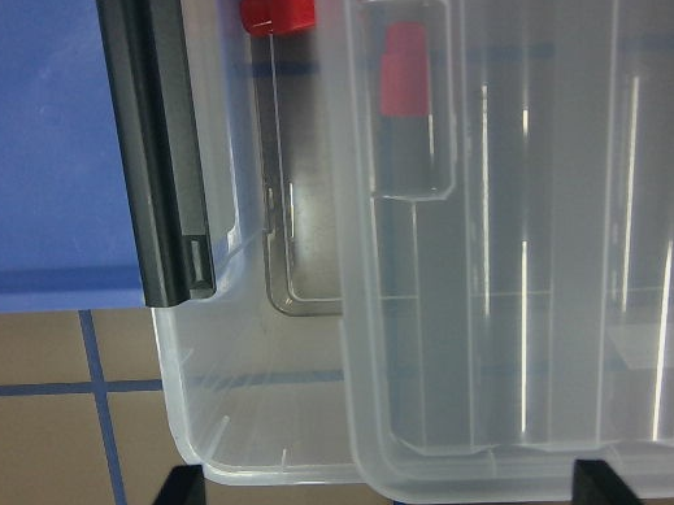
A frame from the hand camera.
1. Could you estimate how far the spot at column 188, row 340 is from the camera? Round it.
About 31cm.
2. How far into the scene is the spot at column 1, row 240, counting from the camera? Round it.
About 46cm.
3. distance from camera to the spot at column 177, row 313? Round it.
About 29cm.
